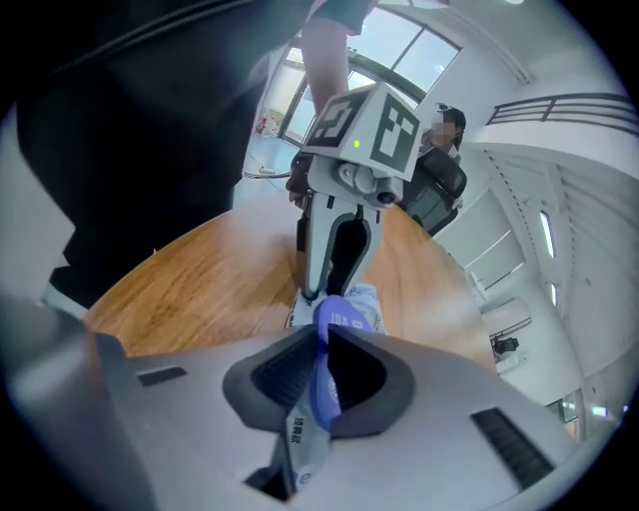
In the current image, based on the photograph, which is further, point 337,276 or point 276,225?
point 276,225

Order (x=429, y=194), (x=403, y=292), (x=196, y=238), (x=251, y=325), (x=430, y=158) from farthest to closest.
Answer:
(x=429, y=194)
(x=430, y=158)
(x=403, y=292)
(x=196, y=238)
(x=251, y=325)

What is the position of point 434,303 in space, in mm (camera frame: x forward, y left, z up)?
(303, -276, -127)

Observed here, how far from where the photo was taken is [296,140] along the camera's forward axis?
137.28 inches

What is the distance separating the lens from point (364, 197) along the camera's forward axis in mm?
138

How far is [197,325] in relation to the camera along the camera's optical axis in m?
0.096

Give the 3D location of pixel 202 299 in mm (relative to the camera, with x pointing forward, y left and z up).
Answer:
(110, 105, -43)

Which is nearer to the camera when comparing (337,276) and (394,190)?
(394,190)

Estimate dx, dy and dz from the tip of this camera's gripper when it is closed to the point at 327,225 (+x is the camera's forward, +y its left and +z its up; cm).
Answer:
(2.4, -1.4, 7.6)

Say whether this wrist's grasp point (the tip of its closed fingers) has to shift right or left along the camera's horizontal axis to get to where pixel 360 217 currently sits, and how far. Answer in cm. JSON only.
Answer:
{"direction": "right", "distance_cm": 4.9}

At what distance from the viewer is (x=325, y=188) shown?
11.7cm

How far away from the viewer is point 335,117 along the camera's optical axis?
0.310ft

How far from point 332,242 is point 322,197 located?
0.137 ft

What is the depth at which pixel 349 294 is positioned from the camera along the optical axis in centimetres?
17.2

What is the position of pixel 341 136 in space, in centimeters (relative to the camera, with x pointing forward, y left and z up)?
(8.5, -1.4, 7.6)

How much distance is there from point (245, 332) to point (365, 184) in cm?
16.6

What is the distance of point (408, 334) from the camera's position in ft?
0.659

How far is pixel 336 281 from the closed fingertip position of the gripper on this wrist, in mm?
70

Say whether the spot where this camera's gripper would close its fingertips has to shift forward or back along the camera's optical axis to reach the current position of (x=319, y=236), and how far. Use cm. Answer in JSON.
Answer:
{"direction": "forward", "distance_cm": 2.3}

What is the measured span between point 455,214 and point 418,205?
27.1cm

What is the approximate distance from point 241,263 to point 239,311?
5.3 cm

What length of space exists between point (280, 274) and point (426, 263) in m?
0.471

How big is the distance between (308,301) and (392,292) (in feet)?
0.574

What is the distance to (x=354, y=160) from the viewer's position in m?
0.091

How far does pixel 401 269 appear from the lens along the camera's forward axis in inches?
12.41

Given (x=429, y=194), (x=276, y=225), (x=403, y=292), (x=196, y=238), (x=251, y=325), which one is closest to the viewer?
(x=251, y=325)

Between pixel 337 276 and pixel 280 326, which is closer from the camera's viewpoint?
pixel 280 326
